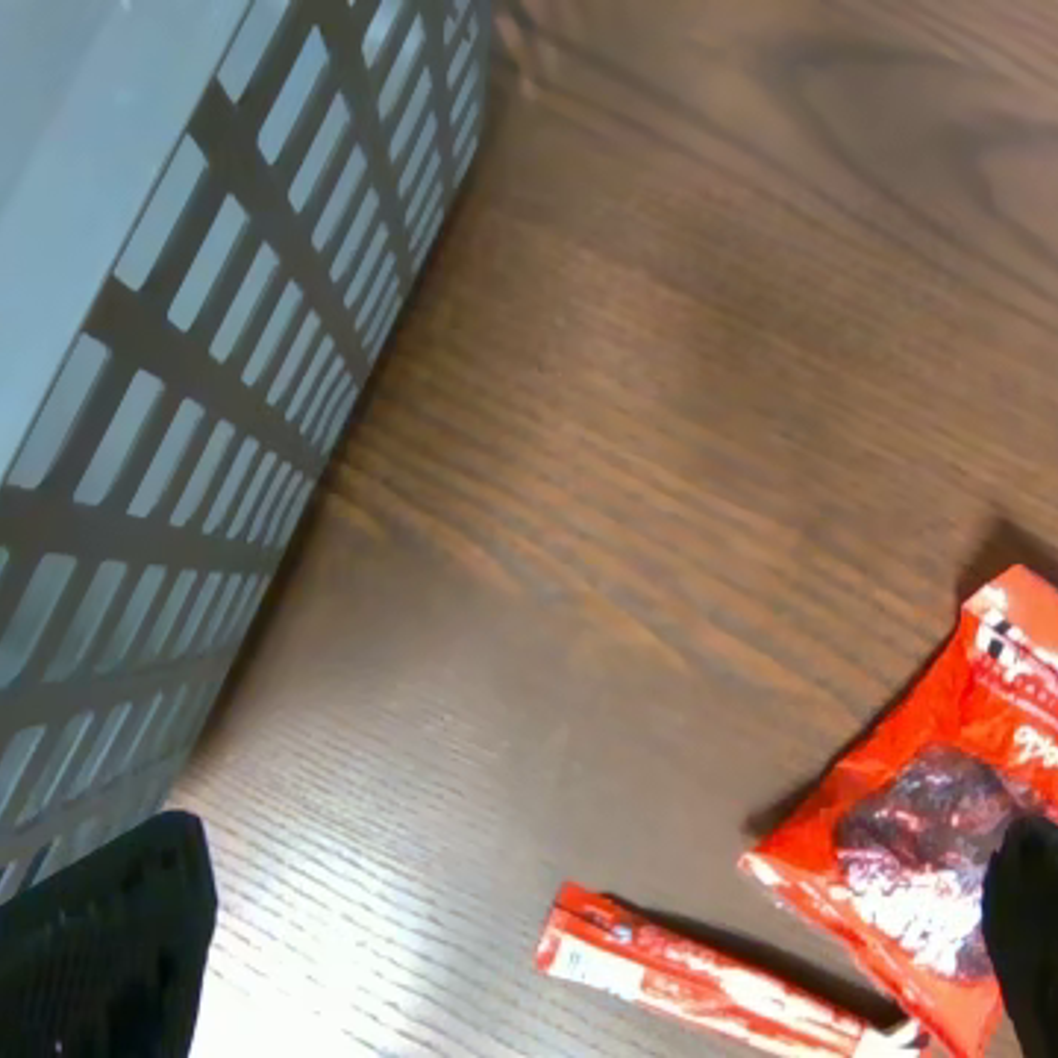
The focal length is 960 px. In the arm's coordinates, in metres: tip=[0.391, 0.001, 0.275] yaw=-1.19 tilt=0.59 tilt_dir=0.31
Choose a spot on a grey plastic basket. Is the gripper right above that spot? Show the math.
Grey plastic basket: at (72, 606)
Going straight down, the gripper lands at: (553, 712)
Error right in the picture: about -0.095 m
Error up in the picture: about 0.029 m
Picture right, in the arm's axes = (cos(yaw), sin(yaw)) = (cos(-1.19), sin(-1.19)) = (0.372, -0.928)
Picture up, in the arm's axes = (-sin(yaw), cos(yaw)) = (0.928, 0.372)
Move = error right * picture right + error up * picture up = -0.095 * (0.372, -0.928) + 0.029 * (0.928, 0.372) = (-0.008, 0.099) m
New position = tip + move = (0.391, 0.001) + (-0.008, 0.099) = (0.383, 0.100) m
Length of the move = sqrt((-0.008)^2 + 0.099^2) = 0.099 m
Lined up (within 0.02 m)? 0.099 >= 0.02, so no
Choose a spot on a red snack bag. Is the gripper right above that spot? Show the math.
Red snack bag: at (1044, 724)
Going straight down, the gripper lands at: (553, 712)
Error right in the picture: about 0.179 m
Error up in the picture: about -0.002 m
Picture right, in the arm's axes = (cos(yaw), sin(yaw)) = (cos(-1.19), sin(-1.19)) = (0.372, -0.928)
Picture up, in the arm's axes = (-sin(yaw), cos(yaw)) = (0.928, 0.372)
Move = error right * picture right + error up * picture up = 0.179 * (0.372, -0.928) + (-0.002) * (0.928, 0.372) = (0.065, -0.167) m
New position = tip + move = (0.391, 0.001) + (0.065, -0.167) = (0.456, -0.166) m
Length of the move = sqrt(0.065^2 + (-0.167)^2) = 0.179 m
Lined up (within 0.02 m)? 0.179 >= 0.02, so no
